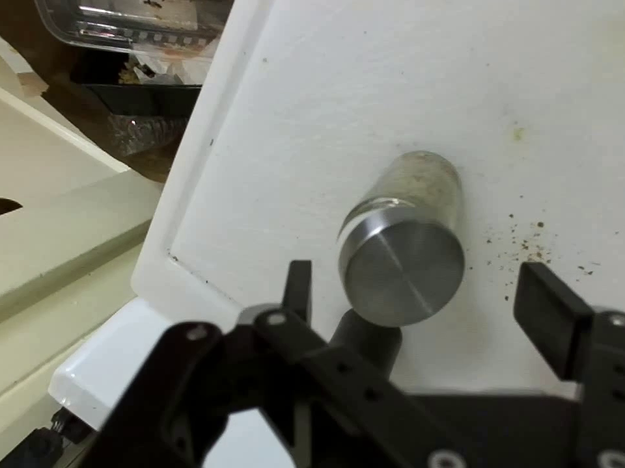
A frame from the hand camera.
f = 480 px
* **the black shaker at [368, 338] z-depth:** 269 mm
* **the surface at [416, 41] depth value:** 227 mm
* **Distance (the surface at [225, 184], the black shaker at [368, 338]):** 128 mm
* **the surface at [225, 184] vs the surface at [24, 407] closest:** The surface at [225, 184]
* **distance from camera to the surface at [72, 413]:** 345 mm
